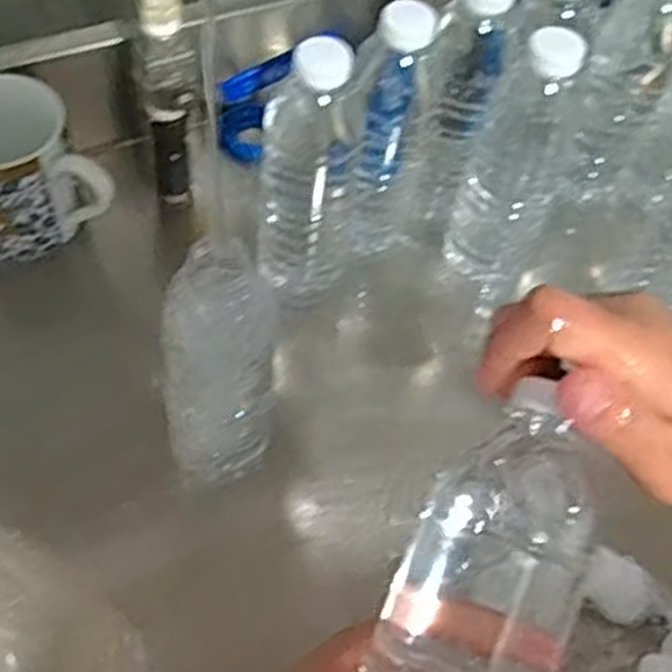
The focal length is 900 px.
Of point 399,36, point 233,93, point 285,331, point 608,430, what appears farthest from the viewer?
point 285,331

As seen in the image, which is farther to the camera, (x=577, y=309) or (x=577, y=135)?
(x=577, y=135)

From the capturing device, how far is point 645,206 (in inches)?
27.84

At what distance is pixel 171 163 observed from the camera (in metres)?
0.667

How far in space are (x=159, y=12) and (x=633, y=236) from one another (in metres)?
0.404

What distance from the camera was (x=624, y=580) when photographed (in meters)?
0.547

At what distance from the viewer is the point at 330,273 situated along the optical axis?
0.666 m

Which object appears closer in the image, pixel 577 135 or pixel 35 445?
pixel 577 135

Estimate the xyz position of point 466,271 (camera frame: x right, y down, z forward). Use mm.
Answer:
(96, -48, 667)

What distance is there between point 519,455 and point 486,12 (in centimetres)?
33.1

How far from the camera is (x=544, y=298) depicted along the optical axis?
306mm

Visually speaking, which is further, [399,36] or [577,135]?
[577,135]

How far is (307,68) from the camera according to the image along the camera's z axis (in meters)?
0.492

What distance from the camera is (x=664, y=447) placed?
12.20 inches

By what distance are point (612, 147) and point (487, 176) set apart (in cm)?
14.1

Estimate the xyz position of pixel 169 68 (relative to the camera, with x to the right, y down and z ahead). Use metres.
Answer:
(-0.108, -0.174, 0.576)

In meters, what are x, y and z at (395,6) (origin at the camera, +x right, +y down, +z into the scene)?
(0.035, -0.191, 0.520)

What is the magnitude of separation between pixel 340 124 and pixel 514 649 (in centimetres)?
31.6

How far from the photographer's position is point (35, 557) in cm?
48.8

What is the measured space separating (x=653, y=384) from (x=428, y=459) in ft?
1.020

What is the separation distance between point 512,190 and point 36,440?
1.919 ft

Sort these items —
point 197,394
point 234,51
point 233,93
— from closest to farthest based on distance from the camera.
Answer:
point 197,394
point 233,93
point 234,51

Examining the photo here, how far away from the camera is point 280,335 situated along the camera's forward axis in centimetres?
65.3
